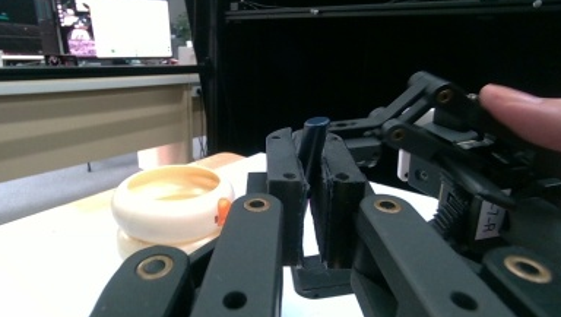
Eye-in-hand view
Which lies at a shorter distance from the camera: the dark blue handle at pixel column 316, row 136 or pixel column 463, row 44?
The dark blue handle at pixel column 316, row 136.
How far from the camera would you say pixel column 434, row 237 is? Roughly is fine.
65 mm.
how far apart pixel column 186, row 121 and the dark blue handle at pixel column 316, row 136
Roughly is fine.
1900 mm.
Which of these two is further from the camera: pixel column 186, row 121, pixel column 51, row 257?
Pixel column 186, row 121.
